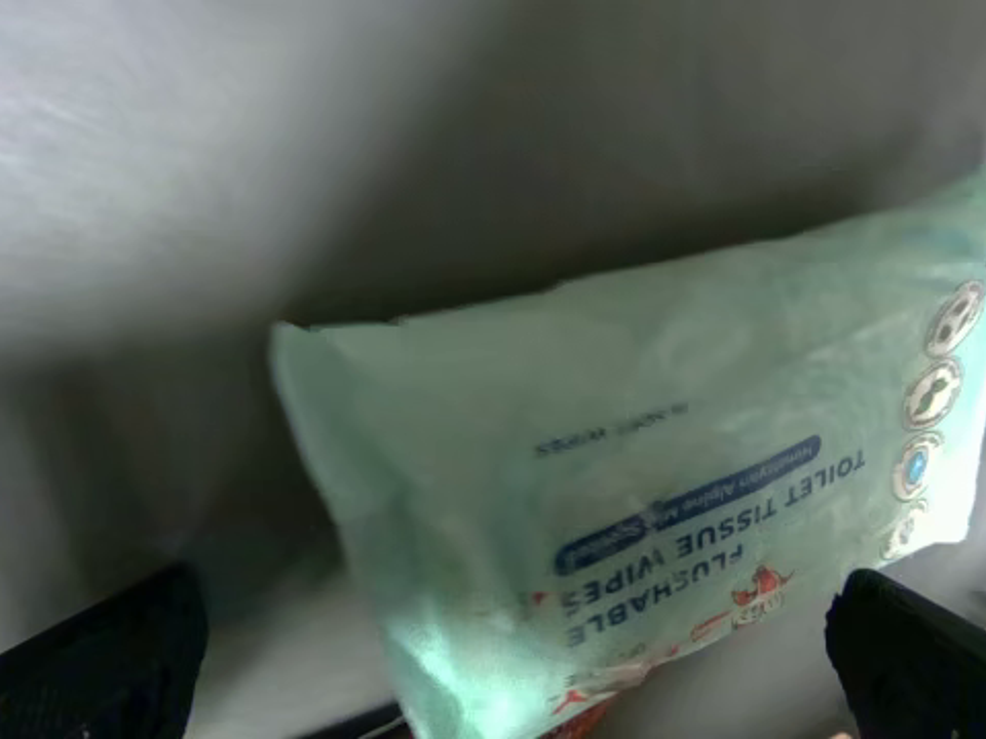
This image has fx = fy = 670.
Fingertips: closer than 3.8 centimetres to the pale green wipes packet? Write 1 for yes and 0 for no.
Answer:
1
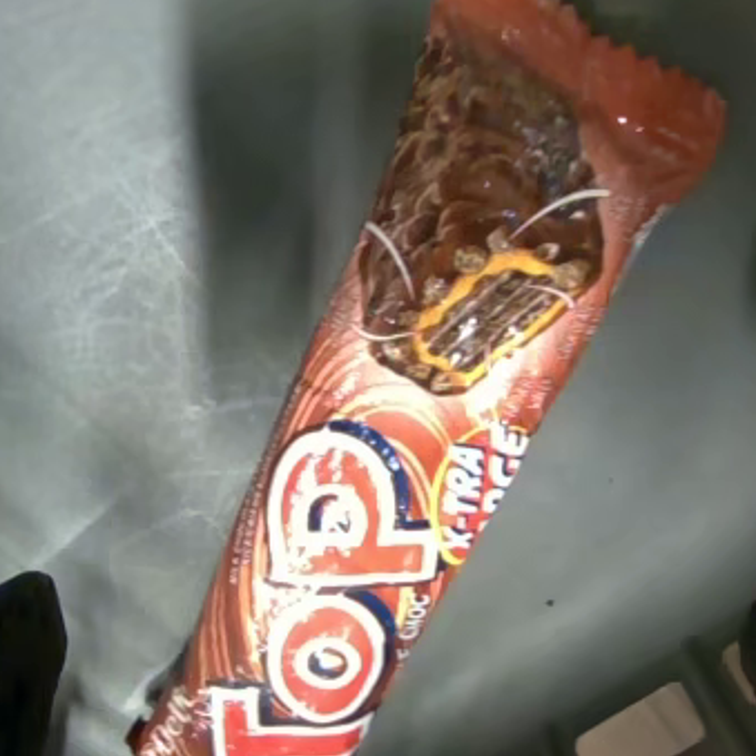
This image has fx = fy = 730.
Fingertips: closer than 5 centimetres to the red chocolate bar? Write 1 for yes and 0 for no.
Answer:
0
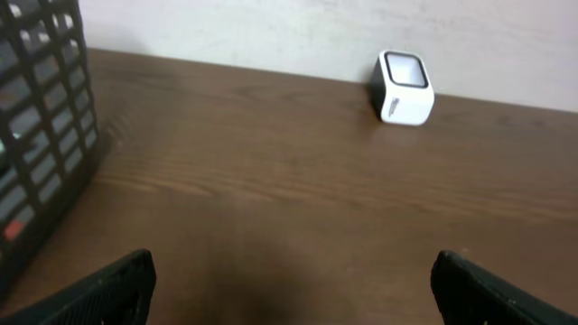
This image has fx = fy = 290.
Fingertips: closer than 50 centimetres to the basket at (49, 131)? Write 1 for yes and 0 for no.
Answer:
1
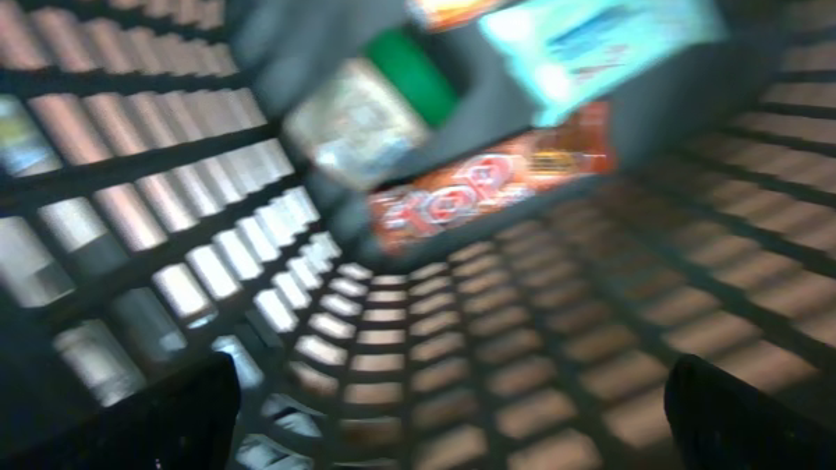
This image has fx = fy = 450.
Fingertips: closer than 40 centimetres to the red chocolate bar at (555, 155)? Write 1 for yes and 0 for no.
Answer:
1
